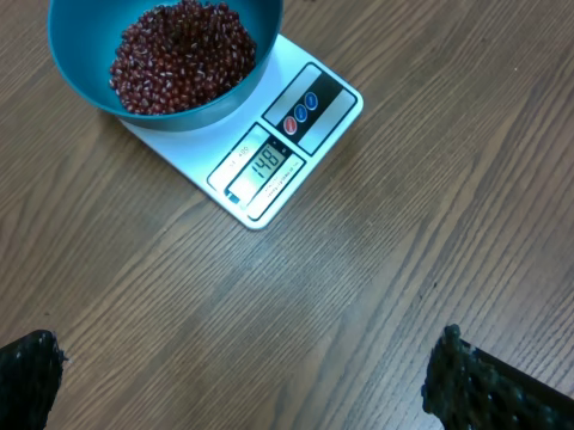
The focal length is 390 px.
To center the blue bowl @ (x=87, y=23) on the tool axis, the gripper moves 12.7 cm to the left and 7.5 cm up.
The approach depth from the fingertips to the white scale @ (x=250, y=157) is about 24.5 cm.
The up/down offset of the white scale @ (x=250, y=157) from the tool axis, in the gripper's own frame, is 2.7 cm down.
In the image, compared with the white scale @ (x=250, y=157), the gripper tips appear lower.
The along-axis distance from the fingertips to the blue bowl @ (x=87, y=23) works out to 26.6 cm.
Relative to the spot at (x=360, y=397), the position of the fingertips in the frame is higher.
